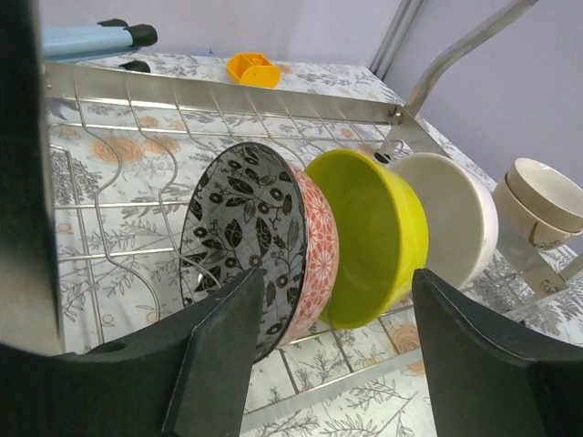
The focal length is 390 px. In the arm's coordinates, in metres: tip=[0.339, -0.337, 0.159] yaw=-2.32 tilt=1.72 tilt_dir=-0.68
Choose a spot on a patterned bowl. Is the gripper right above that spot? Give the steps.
Patterned bowl: at (320, 222)
Spot straight below the gripper: (246, 421)
Gap right in the picture ~ -0.006 m, ignoring height (the point only appears right of the landing spot because of the viewpoint)
Gap up in the picture ~ 0.038 m
Picture right, in the arm's axes = (cos(yaw), sin(yaw)) = (cos(-2.32), sin(-2.32)) = (-0.681, -0.732)
Picture up, in the arm's axes = (-sin(yaw), cos(yaw)) = (0.732, -0.681)
Move = gap right * picture right + gap up * picture up = -0.006 * (-0.681, -0.732) + 0.038 * (0.732, -0.681) = (0.032, -0.021) m
Target = tip + move = (0.339, -0.337) + (0.032, -0.021) = (0.371, -0.358) m
Distance to move = sqrt(0.032**2 + (-0.021)**2) = 0.038 m
Lined up (within 0.02 m)? 0.038 >= 0.02, so no
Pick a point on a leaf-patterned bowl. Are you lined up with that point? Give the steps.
Leaf-patterned bowl: at (234, 216)
Spot straight below the gripper: (246, 421)
Gap right in the picture ~ -0.044 m
Gap up in the picture ~ 0.084 m
Picture right, in the arm's axes = (cos(yaw), sin(yaw)) = (cos(-2.32), sin(-2.32)) = (-0.681, -0.732)
Picture up, in the arm's axes = (-sin(yaw), cos(yaw)) = (0.732, -0.681)
Move = gap right * picture right + gap up * picture up = -0.044 * (-0.681, -0.732) + 0.084 * (0.732, -0.681) = (0.091, -0.025) m
Target = tip + move = (0.339, -0.337) + (0.091, -0.025) = (0.430, -0.362) m
Distance to move = sqrt(0.091**2 + (-0.025)**2) = 0.094 m
Lined up (within 0.02 m)? 0.094 >= 0.02, so no
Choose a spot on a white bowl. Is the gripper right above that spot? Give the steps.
White bowl: at (455, 196)
Spot straight below the gripper: (246, 421)
Gap right in the picture ~ 0.089 m
Gap up in the picture ~ 0.114 m
Picture right, in the arm's axes = (cos(yaw), sin(yaw)) = (cos(-2.32), sin(-2.32)) = (-0.681, -0.732)
Picture up, in the arm's axes = (-sin(yaw), cos(yaw)) = (0.732, -0.681)
Move = gap right * picture right + gap up * picture up = 0.089 * (-0.681, -0.732) + 0.114 * (0.732, -0.681) = (0.023, -0.143) m
Target = tip + move = (0.339, -0.337) + (0.023, -0.143) = (0.362, -0.480) m
Distance to move = sqrt(0.023**2 + (-0.143)**2) = 0.145 m
Lined up (within 0.02 m)? 0.145 >= 0.02, so no
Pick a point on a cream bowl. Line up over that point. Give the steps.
Cream bowl: at (546, 237)
Spot straight below the gripper: (246, 421)
Gap right in the picture ~ 0.293 m
Gap up in the picture ~ 0.234 m
Picture right, in the arm's axes = (cos(yaw), sin(yaw)) = (cos(-2.32), sin(-2.32)) = (-0.681, -0.732)
Picture up, in the arm's axes = (-sin(yaw), cos(yaw)) = (0.732, -0.681)
Move = gap right * picture right + gap up * picture up = 0.293 * (-0.681, -0.732) + 0.234 * (0.732, -0.681) = (-0.028, -0.374) m
Target = tip + move = (0.339, -0.337) + (-0.028, -0.374) = (0.311, -0.711) m
Distance to move = sqrt((-0.028)**2 + (-0.374)**2) = 0.375 m
Lined up before the move (within 0.02 m)? 0.375 >= 0.02, so no
